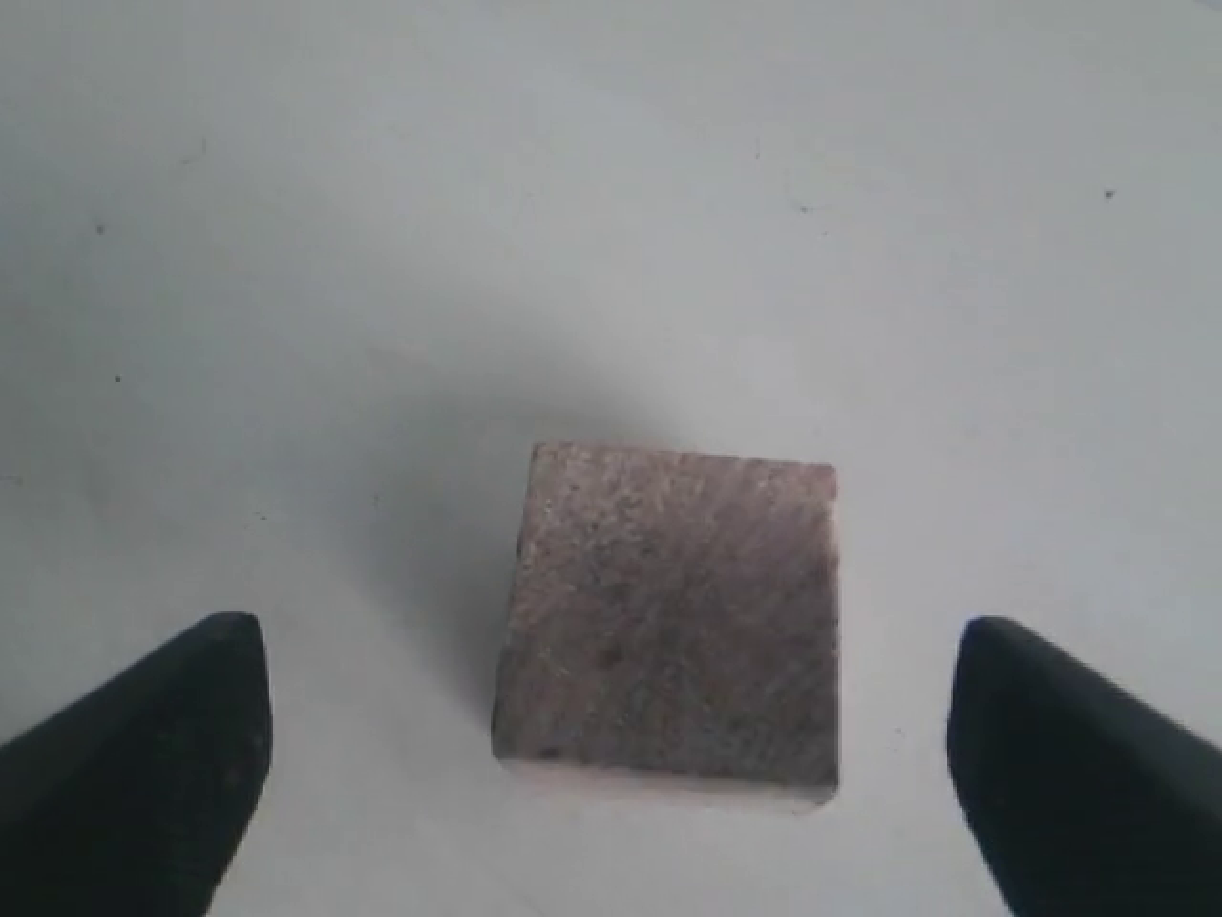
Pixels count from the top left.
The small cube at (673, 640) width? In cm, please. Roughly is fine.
5 cm.

